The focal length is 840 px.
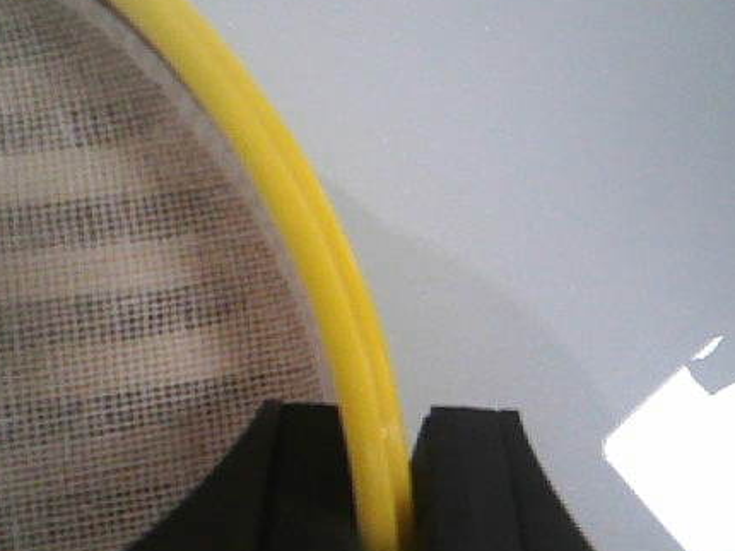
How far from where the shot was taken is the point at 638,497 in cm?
22.2

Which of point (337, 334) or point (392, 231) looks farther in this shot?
point (392, 231)

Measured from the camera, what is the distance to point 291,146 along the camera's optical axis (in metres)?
0.100

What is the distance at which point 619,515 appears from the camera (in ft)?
0.726

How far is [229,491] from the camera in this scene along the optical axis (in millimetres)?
90

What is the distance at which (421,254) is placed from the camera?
0.758 feet

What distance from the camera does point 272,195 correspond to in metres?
0.098

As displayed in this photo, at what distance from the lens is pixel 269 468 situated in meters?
0.096

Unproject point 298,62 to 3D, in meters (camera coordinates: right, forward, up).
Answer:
(-0.020, 0.239, 0.060)

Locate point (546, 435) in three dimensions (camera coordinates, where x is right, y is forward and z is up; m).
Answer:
(0.048, 0.224, -0.043)

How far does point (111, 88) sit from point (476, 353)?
0.123 meters

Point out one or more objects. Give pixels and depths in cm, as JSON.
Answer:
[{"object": "liner", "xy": [29, 248], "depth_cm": 14.5}]

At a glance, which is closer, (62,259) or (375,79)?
(62,259)

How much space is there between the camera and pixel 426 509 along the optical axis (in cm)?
9.3

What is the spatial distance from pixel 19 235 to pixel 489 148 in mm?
134

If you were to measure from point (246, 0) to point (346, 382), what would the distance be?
0.173m

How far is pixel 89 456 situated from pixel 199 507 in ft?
0.200
